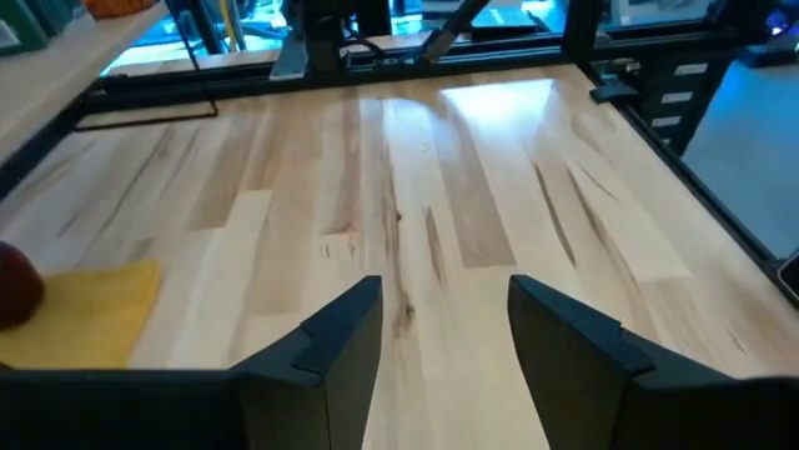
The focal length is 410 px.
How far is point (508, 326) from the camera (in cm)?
29.6
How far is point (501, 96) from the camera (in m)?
0.540
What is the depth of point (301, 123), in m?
0.530
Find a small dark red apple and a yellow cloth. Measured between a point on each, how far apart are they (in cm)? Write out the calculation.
Small dark red apple: pixel (20, 280), depth ≈ 30.7 cm
Yellow cloth: pixel (79, 335), depth ≈ 30.9 cm
Gap across the image ≈ 6.1 cm
Depth gap = 30.9 - 30.7 = 0.2 cm
Straight-line distance = √(gap across the image² + depth gap²) = √(6.1² + 0.2²) = 6.1 cm
